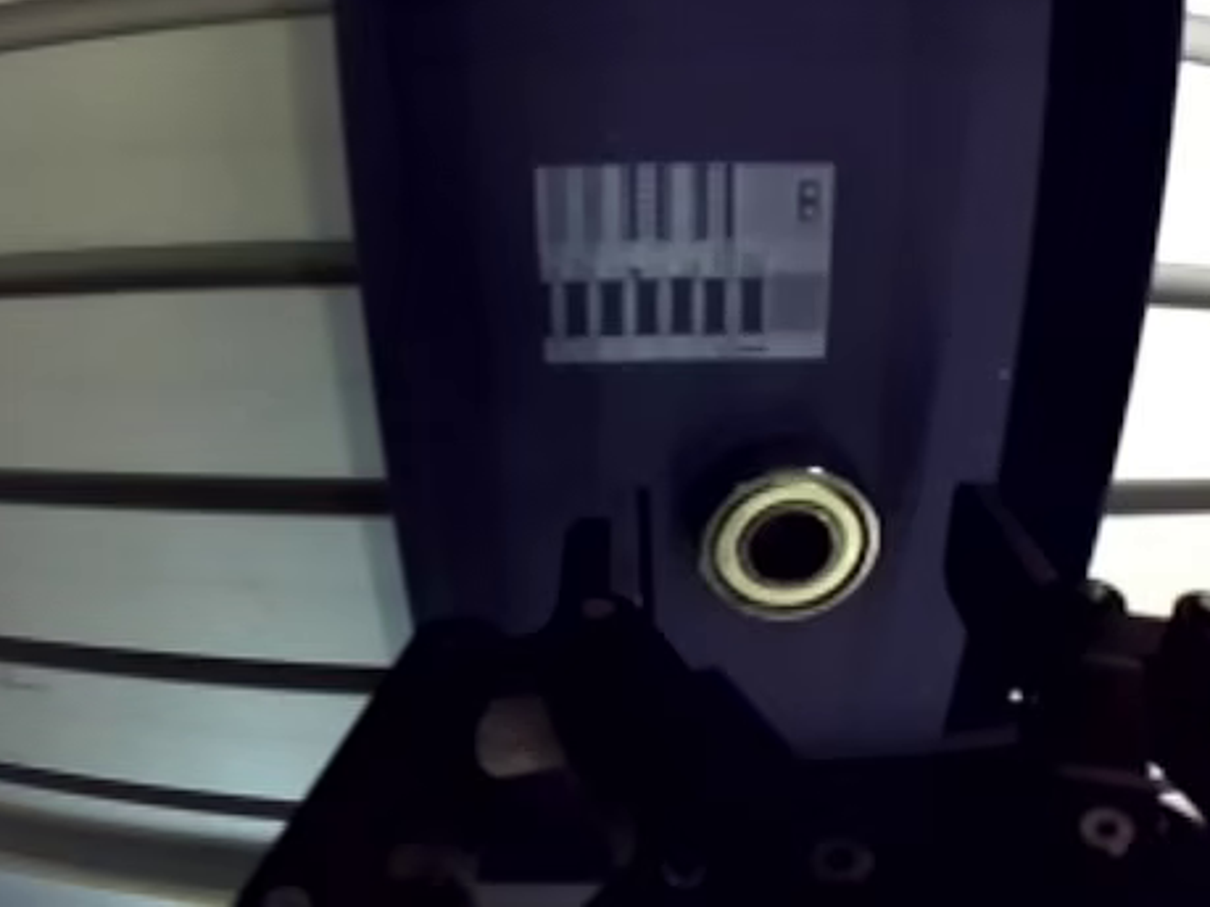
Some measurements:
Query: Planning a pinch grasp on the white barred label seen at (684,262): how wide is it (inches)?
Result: The white barred label seen at (684,262) is roughly 1.4 in across.
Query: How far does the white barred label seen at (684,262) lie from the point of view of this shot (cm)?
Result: The camera sees the white barred label seen at (684,262) at a depth of 17.1 cm.
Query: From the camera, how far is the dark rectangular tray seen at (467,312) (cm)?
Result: The dark rectangular tray seen at (467,312) has a depth from the camera of 17.4 cm.
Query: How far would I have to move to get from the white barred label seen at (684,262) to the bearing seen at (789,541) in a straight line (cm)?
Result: The estimated distance from the bearing seen at (789,541) to the white barred label seen at (684,262) is 5.8 cm.
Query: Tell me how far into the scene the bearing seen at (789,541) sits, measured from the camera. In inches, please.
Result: The bearing seen at (789,541) has a depth from the camera of 7.5 in.
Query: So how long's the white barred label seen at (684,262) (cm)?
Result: A ruler laid along the white barred label seen at (684,262) would read about 5.0 cm.
